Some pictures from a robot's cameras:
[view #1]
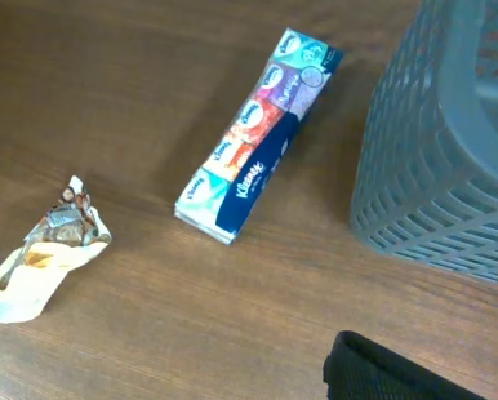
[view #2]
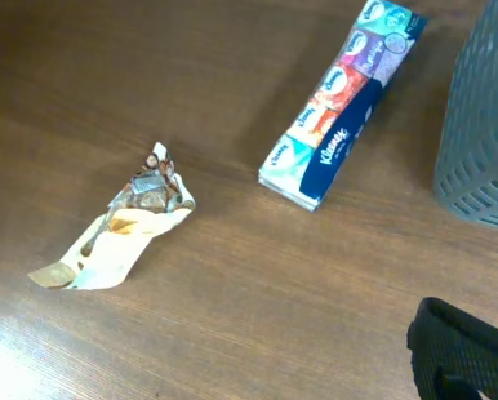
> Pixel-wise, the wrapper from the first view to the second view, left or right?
Right
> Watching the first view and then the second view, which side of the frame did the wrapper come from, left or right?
Left
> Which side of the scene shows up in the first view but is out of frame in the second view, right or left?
Right
